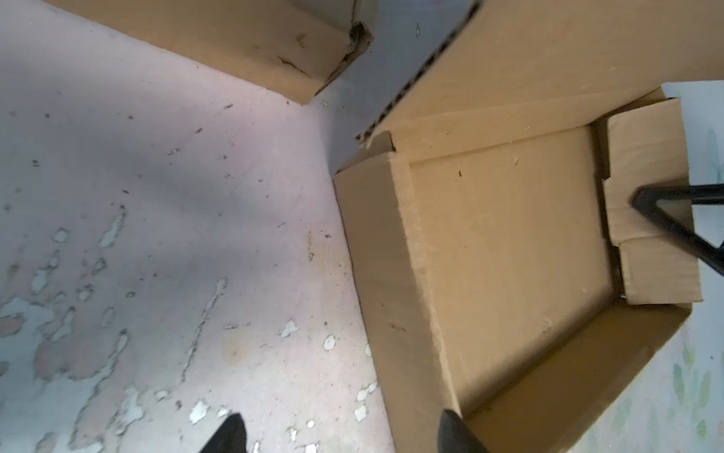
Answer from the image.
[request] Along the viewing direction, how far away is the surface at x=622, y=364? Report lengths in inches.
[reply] Somewhere near 9.2 in.
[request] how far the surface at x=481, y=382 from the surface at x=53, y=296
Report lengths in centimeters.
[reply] Roughly 23.1 cm.
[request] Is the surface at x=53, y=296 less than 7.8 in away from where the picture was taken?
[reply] Yes
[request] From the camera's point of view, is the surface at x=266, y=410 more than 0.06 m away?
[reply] Yes
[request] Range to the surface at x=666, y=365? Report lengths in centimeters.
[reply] It's 38.2 cm away.
